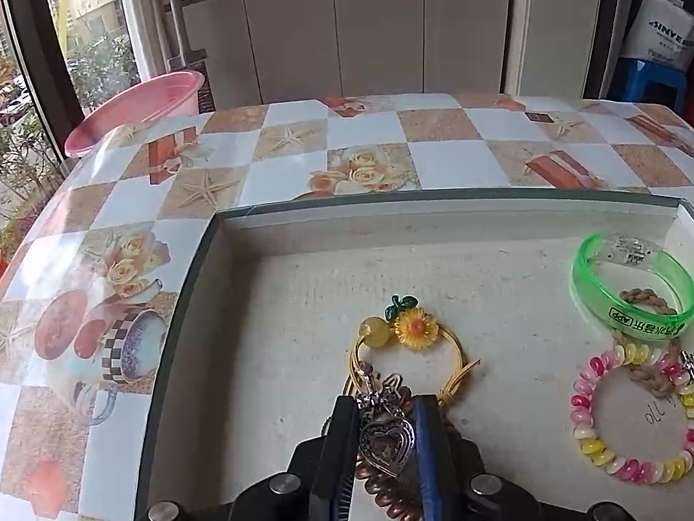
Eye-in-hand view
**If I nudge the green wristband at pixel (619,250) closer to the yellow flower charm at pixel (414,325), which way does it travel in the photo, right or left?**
left

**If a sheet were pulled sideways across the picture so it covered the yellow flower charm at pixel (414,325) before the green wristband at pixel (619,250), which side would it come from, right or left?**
left

